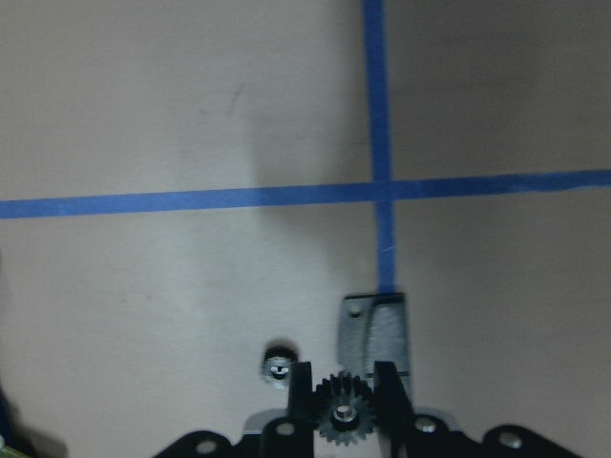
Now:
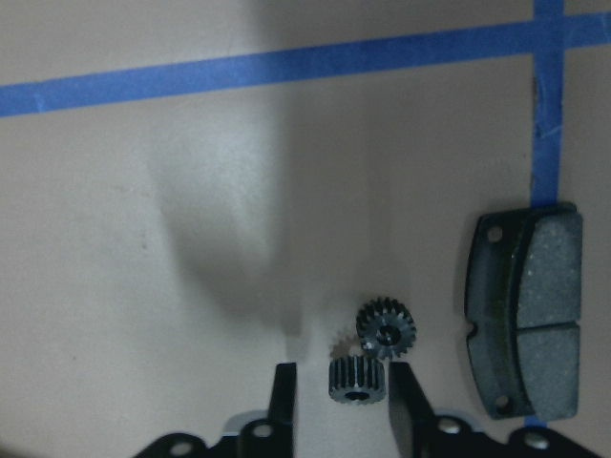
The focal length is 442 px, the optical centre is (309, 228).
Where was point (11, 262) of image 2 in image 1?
[37, 305]
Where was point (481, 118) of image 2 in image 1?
[342, 238]
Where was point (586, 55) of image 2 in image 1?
[408, 204]
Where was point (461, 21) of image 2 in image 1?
[327, 180]
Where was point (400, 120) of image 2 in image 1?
[289, 235]
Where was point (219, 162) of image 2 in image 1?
[173, 253]
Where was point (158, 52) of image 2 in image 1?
[138, 186]
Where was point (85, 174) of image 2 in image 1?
[88, 254]
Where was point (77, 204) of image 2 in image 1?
[82, 272]
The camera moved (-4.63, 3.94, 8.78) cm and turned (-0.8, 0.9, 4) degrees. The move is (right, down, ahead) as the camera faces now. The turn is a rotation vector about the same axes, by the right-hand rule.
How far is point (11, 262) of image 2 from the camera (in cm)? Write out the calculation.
In image 1: (37, 305)
Lens distortion: small
Without the rotation = (37, 305) rotated by (0.8, -0.9, -4) degrees = (34, 319)
Parallax in y = 319 - 262 = 57 px
Pixels from centre = 319 - 228 = 91 px
Depth = (focal length · move down - pixels from centre · move ahead) / parallax = (442 · 3.94 - 91 · 8.78) / 57 = (1741.48 - 798.98) / 57 = 942.5 / 57 = 16.5 cm
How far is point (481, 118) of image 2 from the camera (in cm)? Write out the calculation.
In image 1: (342, 238)
Lens distortion: small
Without the rotation = (342, 238) rotated by (0.8, -0.9, -4) degrees = (335, 230)
Parallax in x = 335 - 481 = -146 px
Pixels from centre = 335 - 309 = 26 px
Depth = (focal length · move right - pixels from centre · move ahead) / parallax = (442 · (-4.63) - 26 · 8.78) / (-146) = (-2046.46 - 228.28) / (-146) = -2274.74 / (-146) = 15.6 cm
